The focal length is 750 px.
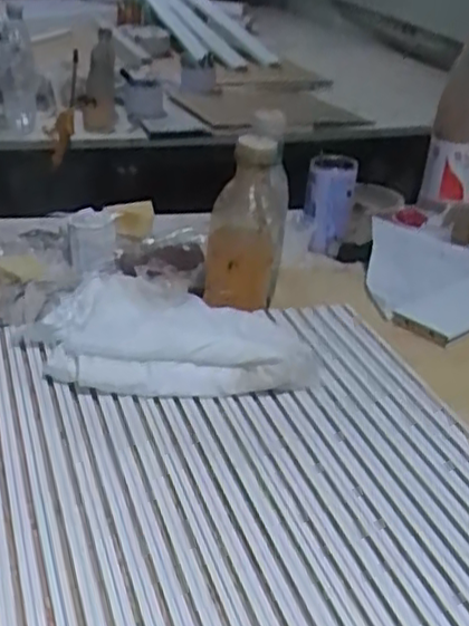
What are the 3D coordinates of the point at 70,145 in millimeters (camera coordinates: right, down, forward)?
(-306, -307, 1416)

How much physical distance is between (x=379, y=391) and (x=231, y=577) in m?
0.26

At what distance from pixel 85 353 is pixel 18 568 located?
0.671 ft

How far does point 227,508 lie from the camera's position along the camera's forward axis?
1.625ft

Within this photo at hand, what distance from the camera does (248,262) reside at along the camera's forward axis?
777mm

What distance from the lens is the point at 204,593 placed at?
42.6 cm

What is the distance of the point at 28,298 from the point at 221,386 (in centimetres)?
28.8

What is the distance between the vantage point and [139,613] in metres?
0.40

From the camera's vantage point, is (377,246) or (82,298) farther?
(377,246)

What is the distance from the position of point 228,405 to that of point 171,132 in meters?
1.05

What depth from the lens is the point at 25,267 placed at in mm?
935

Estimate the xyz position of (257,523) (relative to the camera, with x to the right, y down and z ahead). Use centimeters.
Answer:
(1.6, 13.9, 48.2)

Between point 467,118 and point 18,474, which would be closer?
point 18,474

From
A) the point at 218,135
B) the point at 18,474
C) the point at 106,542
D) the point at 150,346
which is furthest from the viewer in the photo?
the point at 218,135

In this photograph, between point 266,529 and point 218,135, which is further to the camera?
point 218,135

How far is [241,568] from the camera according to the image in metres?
0.45

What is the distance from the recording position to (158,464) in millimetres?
527

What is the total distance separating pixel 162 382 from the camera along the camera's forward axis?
575 mm

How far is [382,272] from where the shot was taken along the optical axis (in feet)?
3.12

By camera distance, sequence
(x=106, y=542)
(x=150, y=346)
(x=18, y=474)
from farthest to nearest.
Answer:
(x=150, y=346)
(x=18, y=474)
(x=106, y=542)

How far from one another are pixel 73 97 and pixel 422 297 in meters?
0.95

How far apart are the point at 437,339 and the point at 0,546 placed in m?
0.57

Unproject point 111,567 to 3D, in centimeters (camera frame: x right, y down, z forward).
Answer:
(-7.4, 15.3, 42.8)
